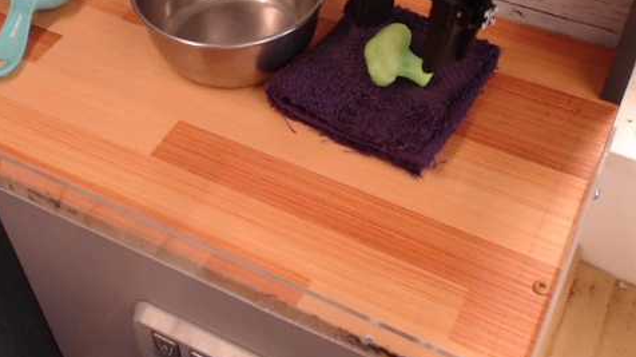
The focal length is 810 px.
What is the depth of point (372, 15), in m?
0.465
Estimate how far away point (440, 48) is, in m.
0.414
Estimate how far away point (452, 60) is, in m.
0.436
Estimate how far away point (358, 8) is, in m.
0.458
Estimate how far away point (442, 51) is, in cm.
41.5
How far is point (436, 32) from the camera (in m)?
0.412
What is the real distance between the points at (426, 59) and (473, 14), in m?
0.039
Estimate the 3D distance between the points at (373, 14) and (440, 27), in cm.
6.5
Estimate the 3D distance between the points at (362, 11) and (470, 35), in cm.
6.5
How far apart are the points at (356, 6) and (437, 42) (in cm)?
6.3
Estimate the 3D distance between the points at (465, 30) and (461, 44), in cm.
0.9
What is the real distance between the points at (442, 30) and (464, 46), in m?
0.031
